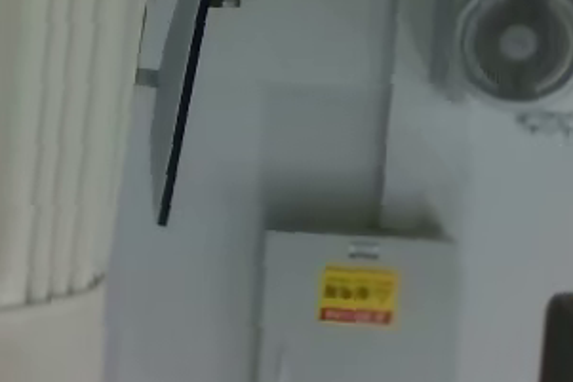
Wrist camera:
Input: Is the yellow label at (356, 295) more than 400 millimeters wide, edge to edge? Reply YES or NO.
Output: NO
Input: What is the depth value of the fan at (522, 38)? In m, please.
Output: It's 3.133 meters away.
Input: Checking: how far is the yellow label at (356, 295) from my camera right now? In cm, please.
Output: Close to 357.1 centimeters.
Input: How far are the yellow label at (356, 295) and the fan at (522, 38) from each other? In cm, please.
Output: Around 98.2 centimeters.
